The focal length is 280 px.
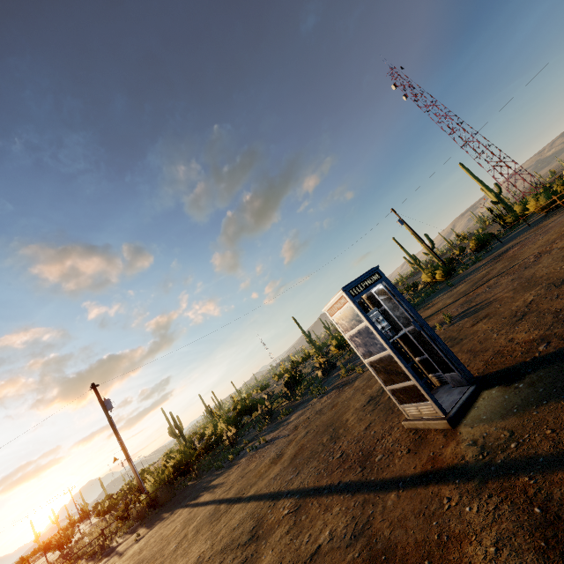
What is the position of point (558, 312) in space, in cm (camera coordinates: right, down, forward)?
(525, 58, 536)

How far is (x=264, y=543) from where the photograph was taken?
4.93 m

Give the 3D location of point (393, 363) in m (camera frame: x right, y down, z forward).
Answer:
(1.91, 1.40, 4.84)

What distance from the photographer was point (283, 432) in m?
12.3

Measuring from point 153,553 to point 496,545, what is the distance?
10.1 meters

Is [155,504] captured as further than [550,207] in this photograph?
No

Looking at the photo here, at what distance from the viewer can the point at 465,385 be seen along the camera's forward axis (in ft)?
15.8

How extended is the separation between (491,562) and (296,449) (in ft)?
23.4

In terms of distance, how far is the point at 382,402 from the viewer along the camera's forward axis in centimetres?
750

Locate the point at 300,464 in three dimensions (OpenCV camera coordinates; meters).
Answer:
(0.48, 4.68, 7.21)

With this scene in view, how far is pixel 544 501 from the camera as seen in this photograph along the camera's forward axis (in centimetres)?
244

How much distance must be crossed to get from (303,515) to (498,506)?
3.41 m

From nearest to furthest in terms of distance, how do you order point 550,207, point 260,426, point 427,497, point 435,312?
1. point 427,497
2. point 435,312
3. point 260,426
4. point 550,207

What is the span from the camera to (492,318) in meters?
7.69

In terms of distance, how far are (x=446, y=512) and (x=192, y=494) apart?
13.3m

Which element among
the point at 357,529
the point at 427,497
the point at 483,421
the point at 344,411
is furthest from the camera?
the point at 344,411

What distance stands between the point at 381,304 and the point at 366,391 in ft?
16.5

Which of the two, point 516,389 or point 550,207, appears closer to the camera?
point 516,389

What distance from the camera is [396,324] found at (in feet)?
18.9

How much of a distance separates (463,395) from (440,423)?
2.12 feet

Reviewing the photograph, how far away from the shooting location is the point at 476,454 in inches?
136

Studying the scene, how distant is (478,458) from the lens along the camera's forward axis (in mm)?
3379

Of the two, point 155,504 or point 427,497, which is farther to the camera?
point 155,504
